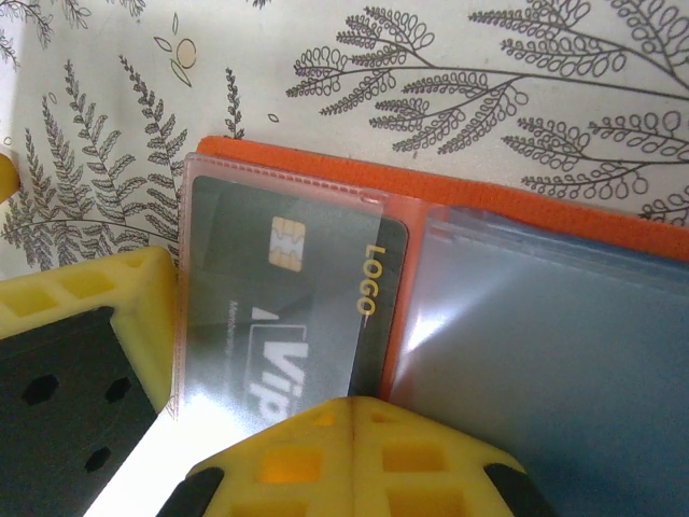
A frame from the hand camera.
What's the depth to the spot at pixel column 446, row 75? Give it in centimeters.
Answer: 7.7
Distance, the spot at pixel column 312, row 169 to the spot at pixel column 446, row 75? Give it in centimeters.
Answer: 3.3
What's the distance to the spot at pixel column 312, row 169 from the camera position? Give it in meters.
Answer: 0.092
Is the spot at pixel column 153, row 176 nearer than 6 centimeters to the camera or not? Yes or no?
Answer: No.
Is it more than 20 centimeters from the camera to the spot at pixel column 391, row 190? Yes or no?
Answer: No.
